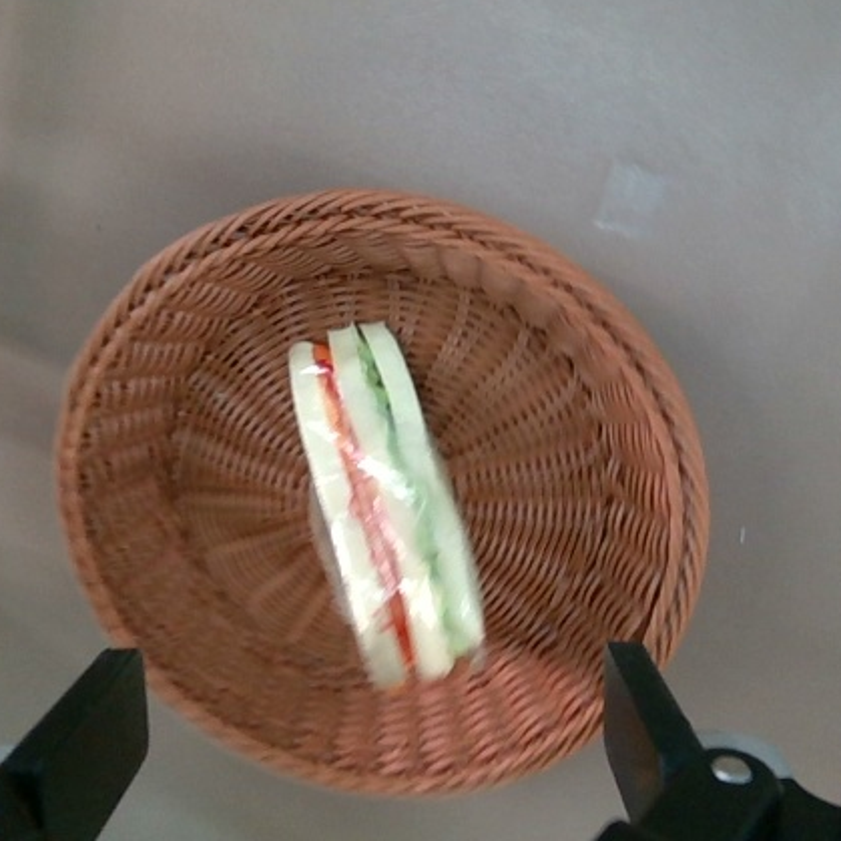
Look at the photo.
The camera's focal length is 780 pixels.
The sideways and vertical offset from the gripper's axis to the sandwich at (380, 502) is 6 mm to the left and 23 mm down.
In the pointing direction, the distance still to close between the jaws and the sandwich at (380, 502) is 141 mm.
